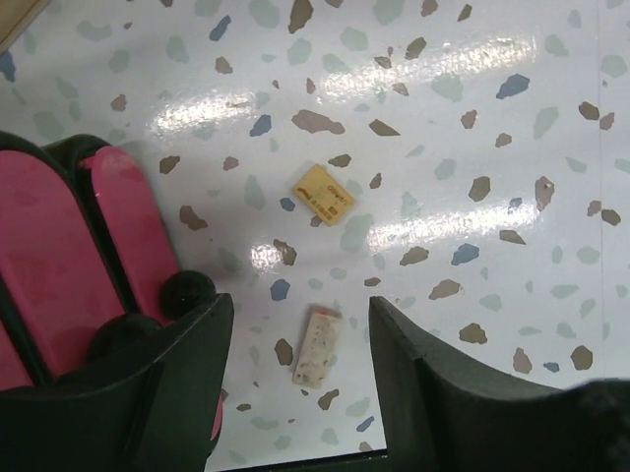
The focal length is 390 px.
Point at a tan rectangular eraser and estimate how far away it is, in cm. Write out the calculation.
Position in the image: (318, 189)
Opposite edges: (304, 176), (342, 215)
Apparent size = sqrt((342 - 304)^2 + (215 - 176)^2) = 54 px
Physical size ≈ 3.2 cm
Distance = focal length * physical size / apparent size = 390 * 3.2 / 54 = 23.1 cm
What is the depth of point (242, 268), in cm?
24.9
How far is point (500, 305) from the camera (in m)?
0.251
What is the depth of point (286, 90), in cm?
22.3
